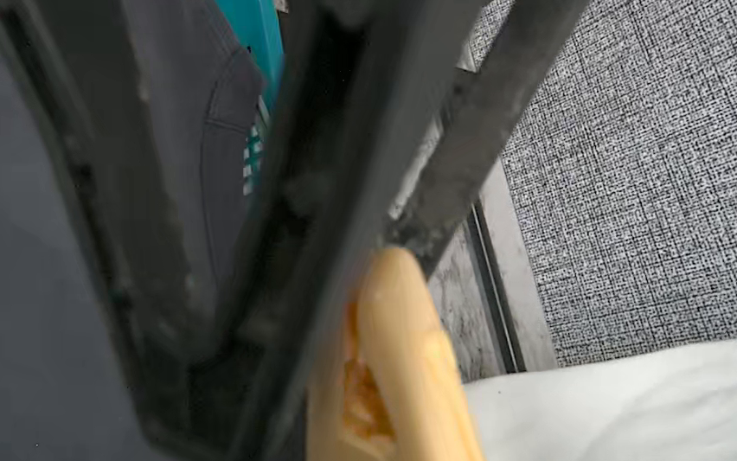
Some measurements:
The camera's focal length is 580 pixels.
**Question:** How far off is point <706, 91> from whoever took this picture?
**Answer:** About 0.623 metres.

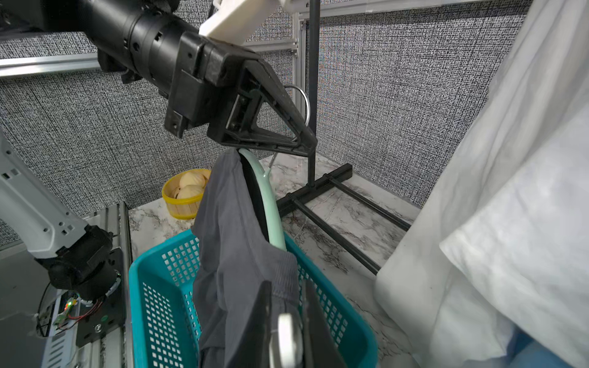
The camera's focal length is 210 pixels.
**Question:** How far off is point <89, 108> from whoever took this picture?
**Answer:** About 0.550 metres.

